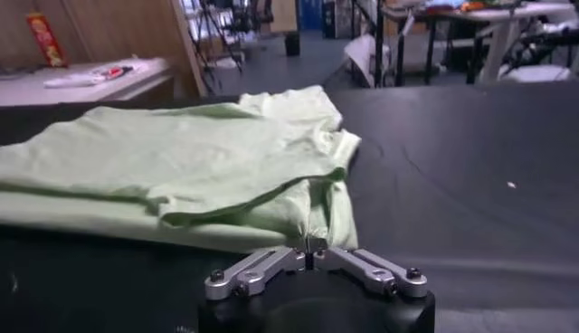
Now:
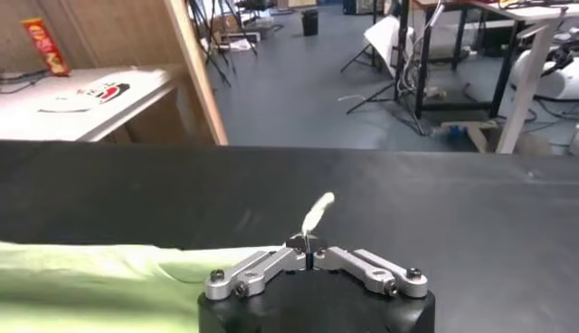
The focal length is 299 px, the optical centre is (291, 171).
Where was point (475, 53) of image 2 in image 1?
[445, 68]
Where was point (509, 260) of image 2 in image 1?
[469, 130]
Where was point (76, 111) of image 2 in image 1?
[82, 86]
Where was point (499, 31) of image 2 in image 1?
[464, 50]
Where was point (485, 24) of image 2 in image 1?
[452, 44]
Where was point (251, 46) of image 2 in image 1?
[236, 64]
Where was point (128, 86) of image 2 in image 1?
[131, 68]
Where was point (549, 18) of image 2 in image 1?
[503, 19]
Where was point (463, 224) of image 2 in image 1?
[434, 118]
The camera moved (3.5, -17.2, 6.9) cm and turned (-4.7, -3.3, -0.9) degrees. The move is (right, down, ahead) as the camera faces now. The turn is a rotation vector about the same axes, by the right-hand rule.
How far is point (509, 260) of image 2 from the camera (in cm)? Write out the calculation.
In image 1: (469, 130)
Lens distortion: small
Without the rotation = (469, 130) rotated by (4.7, 3.3, 0.9) degrees = (497, 106)
Disparity in y = 106 - 260 = -154 px
Pixels from centre = 106 - 171 = -65 px
Depth = (focal length * move down - pixels from centre * move ahead) / disparity = (299 * (-17.2) - (-65) * 6.9) / (-154) = (-5142.8 - (-448.5)) / (-154) = -4694.3 / (-154) = 30.5 cm
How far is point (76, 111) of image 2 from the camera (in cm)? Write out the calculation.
In image 1: (82, 86)
Lens distortion: small
Without the rotation = (82, 86) rotated by (4.7, 3.3, 0.9) degrees = (103, 59)
Disparity in y = 59 - 111 = -52 px
Pixels from centre = 59 - 171 = -112 px
Depth = (focal length * move down - pixels from centre * move ahead) / disparity = (299 * (-17.2) - (-112) * 6.9) / (-52) = (-5142.8 - (-772.8)) / (-52) = -4370 / (-52) = 84.0 cm
